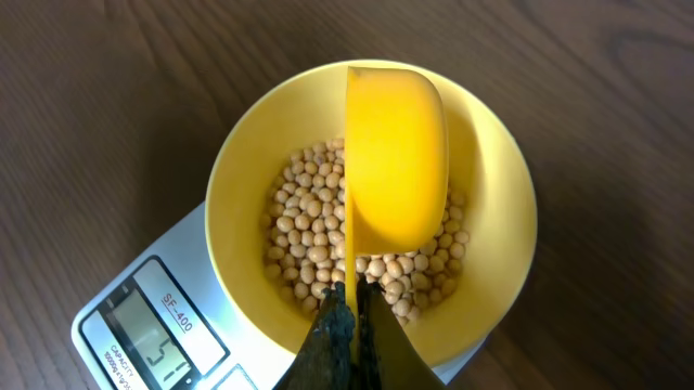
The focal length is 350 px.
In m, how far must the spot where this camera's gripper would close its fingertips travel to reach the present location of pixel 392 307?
0.062

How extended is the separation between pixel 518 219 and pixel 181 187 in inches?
7.59

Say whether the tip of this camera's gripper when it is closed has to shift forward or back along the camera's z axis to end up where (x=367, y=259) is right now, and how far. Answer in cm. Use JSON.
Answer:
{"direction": "forward", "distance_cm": 5.9}

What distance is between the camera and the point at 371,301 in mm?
83

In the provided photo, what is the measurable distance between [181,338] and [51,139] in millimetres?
174

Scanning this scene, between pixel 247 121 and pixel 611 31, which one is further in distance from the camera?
pixel 611 31

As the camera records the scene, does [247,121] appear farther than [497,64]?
No

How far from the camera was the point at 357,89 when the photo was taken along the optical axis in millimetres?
97

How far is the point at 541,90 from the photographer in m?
0.237

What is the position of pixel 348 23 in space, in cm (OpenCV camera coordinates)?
(0.4, -12.7, 26.2)

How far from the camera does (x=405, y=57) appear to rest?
24.9 cm

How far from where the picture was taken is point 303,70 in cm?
24.9

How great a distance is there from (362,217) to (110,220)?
7.61 inches

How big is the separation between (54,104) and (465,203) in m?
0.284

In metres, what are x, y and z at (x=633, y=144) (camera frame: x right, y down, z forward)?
(0.184, -0.031, 0.221)

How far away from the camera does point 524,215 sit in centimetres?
12.2

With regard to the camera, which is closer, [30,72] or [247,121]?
[247,121]

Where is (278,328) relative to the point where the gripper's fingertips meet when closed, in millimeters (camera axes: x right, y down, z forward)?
(-23, 12, 27)

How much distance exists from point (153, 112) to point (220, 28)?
0.268 feet

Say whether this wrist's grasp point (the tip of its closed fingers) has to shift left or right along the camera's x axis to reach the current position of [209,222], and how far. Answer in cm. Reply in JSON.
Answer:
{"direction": "left", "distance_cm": 4.8}

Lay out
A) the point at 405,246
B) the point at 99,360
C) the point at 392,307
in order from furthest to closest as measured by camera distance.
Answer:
the point at 99,360 → the point at 392,307 → the point at 405,246

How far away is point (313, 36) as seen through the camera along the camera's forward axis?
0.259 metres

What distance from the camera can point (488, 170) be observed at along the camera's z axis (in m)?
0.141

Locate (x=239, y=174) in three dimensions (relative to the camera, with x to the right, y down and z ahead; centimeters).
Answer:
(-4.3, -0.8, 14.5)

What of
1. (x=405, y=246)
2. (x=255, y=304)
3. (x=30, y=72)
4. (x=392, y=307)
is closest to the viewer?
(x=405, y=246)

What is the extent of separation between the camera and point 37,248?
21.3 cm

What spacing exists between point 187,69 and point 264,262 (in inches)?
6.91
